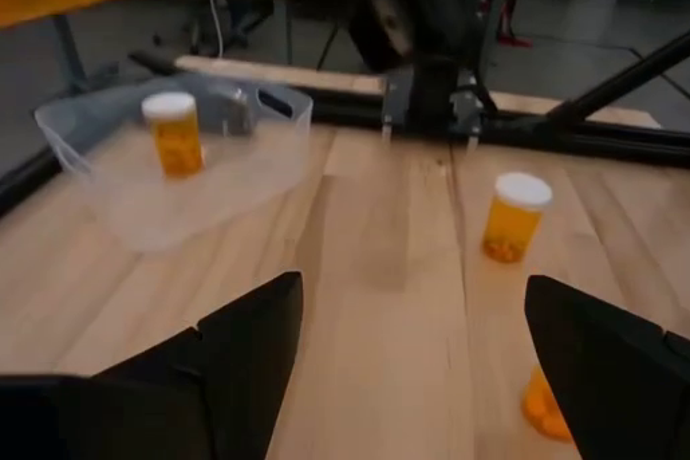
How wide should I open the fingers to get around the white cap @ <524, 192>? [cm] Round it.
5 cm.
What's the camera's distance to the white cap @ <524, 192>? [cm] Round it.
35 cm.
